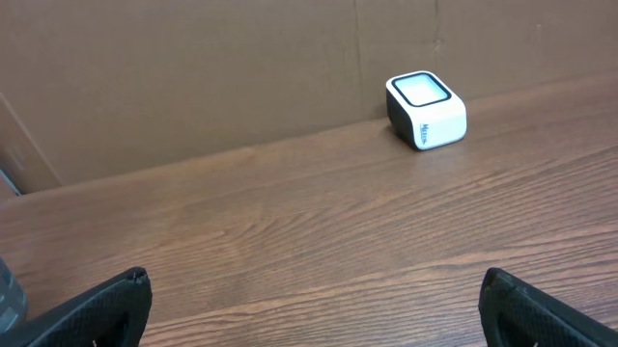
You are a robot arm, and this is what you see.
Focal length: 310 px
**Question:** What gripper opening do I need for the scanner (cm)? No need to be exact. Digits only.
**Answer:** 11

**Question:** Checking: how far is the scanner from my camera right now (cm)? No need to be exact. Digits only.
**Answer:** 46

